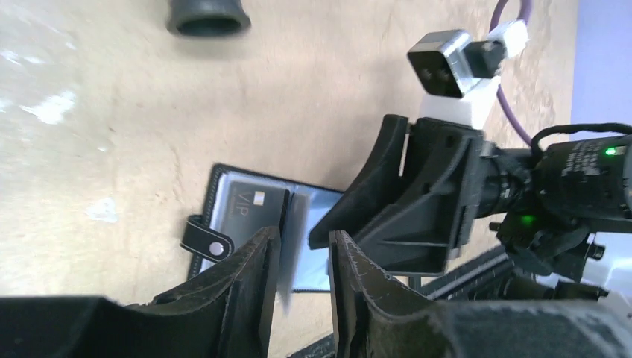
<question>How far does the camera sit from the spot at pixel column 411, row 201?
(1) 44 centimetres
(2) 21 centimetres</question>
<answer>2</answer>
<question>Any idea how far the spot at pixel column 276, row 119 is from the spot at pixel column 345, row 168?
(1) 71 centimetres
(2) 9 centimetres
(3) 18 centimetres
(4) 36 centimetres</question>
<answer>2</answer>
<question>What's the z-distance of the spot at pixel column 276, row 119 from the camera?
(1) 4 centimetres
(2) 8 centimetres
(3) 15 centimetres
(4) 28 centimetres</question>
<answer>4</answer>
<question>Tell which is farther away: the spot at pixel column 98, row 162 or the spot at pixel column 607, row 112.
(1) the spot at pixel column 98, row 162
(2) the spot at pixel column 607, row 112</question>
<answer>2</answer>
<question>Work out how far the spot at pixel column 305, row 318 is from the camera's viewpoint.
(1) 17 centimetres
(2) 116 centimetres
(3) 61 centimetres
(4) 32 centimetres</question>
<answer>4</answer>
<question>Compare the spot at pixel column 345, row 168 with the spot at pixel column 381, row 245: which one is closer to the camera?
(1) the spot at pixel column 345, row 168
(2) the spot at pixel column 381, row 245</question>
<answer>2</answer>
